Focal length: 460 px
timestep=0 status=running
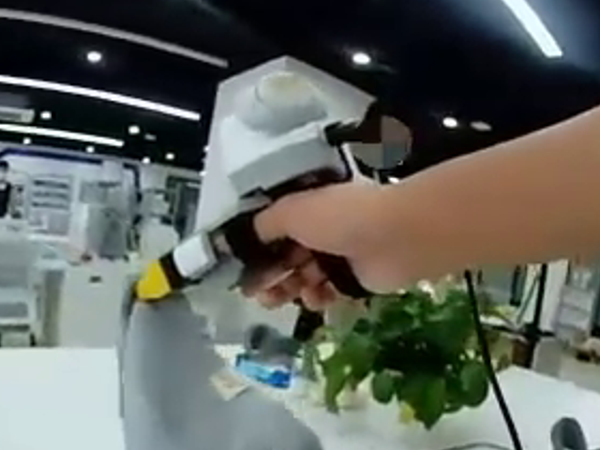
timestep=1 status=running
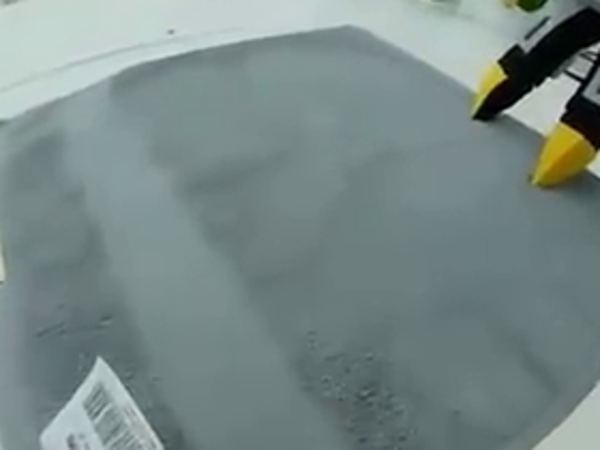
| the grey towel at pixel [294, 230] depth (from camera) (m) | 0.2 |
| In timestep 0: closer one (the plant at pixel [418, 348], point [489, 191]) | point [489, 191] |
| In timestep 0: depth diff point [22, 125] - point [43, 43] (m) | 1.3 |
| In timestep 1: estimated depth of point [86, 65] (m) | 0.4 |
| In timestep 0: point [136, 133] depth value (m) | 5.9 |
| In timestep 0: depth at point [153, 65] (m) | 4.8 |
